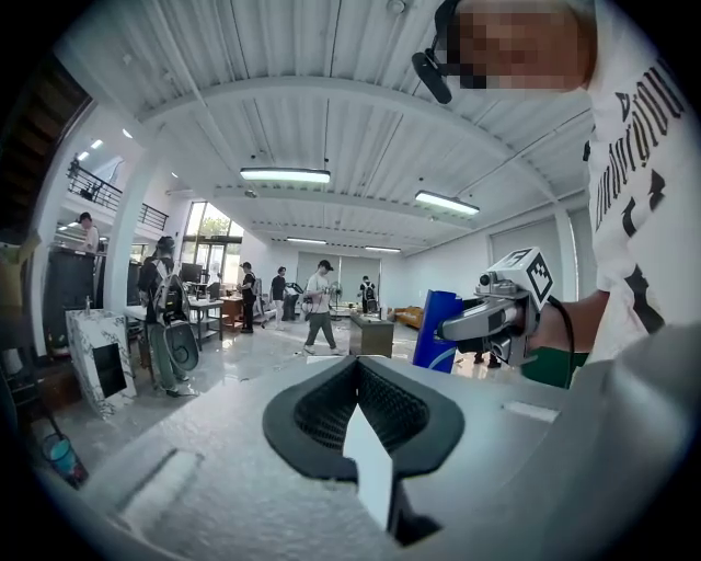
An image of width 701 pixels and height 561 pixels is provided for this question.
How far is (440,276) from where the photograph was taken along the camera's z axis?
15.454ft

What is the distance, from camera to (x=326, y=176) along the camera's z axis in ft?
6.250

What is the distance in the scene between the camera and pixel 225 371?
1.687 meters

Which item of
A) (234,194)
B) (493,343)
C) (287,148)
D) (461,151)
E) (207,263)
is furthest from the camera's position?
(207,263)

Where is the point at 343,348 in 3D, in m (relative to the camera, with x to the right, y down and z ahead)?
(-0.203, 1.403, 3.109)

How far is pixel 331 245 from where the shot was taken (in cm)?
498.3

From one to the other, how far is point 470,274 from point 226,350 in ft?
18.186

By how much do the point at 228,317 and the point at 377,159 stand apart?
4.329 meters

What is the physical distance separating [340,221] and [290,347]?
3231mm

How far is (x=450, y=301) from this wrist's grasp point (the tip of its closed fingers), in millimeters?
129

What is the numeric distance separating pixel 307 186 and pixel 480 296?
3.130m

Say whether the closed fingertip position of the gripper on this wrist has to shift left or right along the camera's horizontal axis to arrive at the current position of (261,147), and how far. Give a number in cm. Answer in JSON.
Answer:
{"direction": "left", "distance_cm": 121.9}

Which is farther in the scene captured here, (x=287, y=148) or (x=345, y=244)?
(x=345, y=244)

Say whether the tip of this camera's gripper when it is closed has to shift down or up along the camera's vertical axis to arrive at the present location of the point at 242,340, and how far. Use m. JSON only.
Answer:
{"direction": "down", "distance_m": 1.215}

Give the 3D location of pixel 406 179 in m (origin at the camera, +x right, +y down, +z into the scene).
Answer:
(0.830, -1.548, 2.292)

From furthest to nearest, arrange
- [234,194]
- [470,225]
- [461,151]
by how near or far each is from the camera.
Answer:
[470,225] → [234,194] → [461,151]

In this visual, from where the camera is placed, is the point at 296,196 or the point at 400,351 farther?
the point at 400,351

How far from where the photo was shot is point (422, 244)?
4840mm

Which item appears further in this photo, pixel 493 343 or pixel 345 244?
pixel 345 244

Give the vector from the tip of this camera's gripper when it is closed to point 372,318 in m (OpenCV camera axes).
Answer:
(0.309, 0.609, 2.551)

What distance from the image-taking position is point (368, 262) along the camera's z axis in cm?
505.5

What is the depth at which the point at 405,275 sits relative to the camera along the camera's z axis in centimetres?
541.6

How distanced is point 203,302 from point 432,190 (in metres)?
4.413

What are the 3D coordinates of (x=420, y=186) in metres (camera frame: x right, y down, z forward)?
(1.100, -1.518, 2.433)

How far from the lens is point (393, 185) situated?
2511 mm

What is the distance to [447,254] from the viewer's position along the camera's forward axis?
4.503 metres

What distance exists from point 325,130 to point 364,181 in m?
1.089
